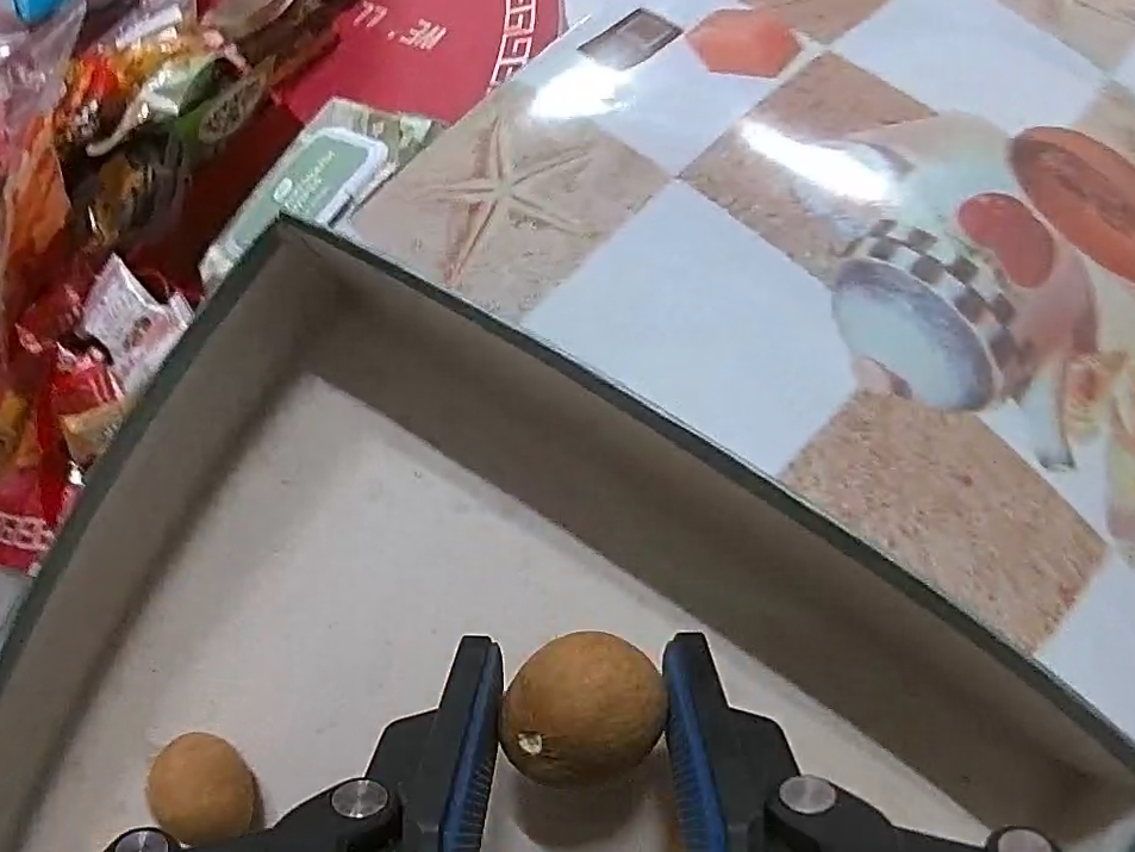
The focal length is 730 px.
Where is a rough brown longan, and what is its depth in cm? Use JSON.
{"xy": [585, 708], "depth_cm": 10.3}
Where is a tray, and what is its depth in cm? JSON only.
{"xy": [382, 521], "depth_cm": 15.4}
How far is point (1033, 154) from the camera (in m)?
0.147
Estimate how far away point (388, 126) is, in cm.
37.0
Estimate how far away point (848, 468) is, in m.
0.141
